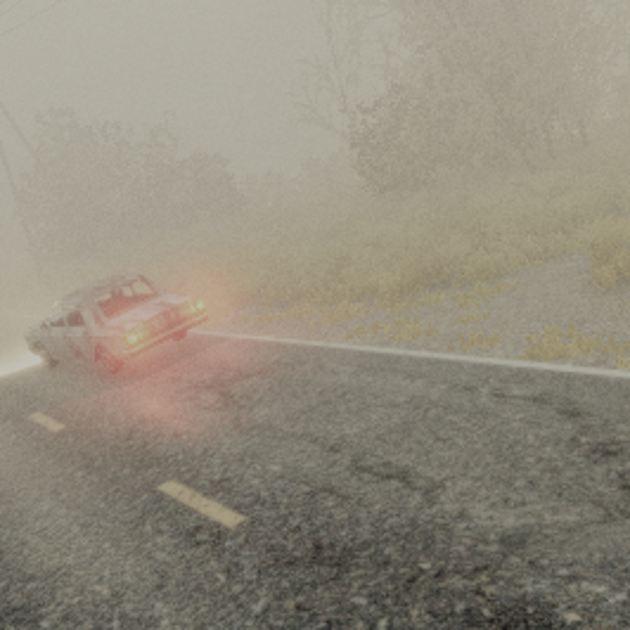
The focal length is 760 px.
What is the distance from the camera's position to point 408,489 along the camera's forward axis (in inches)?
245

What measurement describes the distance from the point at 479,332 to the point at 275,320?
196 inches

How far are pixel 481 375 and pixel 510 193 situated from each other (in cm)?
980

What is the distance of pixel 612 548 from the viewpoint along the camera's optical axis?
489 centimetres

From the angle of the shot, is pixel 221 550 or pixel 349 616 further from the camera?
pixel 221 550

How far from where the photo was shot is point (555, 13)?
18.2 m

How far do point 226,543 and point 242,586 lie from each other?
68 cm

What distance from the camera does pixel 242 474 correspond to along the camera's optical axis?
7289 mm

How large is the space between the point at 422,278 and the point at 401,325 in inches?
92.6

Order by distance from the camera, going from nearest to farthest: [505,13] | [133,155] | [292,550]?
[292,550], [505,13], [133,155]

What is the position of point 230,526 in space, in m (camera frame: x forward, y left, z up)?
(6.35, 0.74, -1.78)

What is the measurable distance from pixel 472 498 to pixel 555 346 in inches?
124

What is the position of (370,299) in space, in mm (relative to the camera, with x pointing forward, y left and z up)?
(13441, -873, 271)

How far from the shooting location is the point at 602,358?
825 cm

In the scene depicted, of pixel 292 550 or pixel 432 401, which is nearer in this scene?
pixel 292 550

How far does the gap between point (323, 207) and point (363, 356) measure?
53.6 ft

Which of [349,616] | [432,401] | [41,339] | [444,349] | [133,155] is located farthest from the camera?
[133,155]

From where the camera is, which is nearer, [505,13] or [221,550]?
[221,550]

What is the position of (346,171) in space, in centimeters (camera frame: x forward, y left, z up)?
(3228, -113, 602)

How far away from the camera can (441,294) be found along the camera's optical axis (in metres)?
12.2

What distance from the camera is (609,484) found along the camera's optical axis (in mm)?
5594

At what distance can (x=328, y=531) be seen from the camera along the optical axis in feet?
19.3
